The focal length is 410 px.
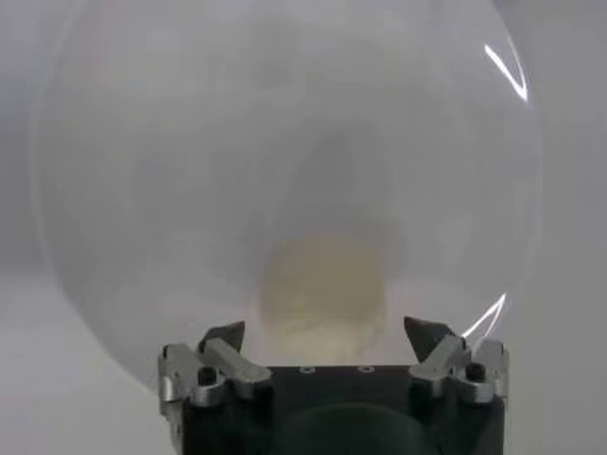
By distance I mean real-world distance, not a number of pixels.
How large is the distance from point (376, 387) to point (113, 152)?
0.18m

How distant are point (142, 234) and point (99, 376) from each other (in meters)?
0.09

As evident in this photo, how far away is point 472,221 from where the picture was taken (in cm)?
29.0

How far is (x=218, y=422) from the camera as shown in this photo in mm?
135

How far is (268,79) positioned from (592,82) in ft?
0.86

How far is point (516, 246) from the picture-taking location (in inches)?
11.59

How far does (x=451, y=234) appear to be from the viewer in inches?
11.37

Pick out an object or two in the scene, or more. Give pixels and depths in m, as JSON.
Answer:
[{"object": "bun", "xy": [324, 288], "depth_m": 0.268}]

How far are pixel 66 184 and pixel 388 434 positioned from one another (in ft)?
0.64

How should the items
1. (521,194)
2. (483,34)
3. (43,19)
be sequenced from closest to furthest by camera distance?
(43,19), (483,34), (521,194)

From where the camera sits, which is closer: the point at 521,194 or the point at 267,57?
the point at 267,57

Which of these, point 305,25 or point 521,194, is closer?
point 305,25

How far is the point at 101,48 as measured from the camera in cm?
21.1

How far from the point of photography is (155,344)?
0.23 metres

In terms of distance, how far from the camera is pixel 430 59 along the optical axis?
27.2cm

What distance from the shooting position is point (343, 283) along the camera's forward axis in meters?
0.27

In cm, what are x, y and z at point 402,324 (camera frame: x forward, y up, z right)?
(28.3, -6.8, 6.9)

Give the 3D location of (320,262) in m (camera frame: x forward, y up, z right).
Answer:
(0.267, -0.023, 0.011)
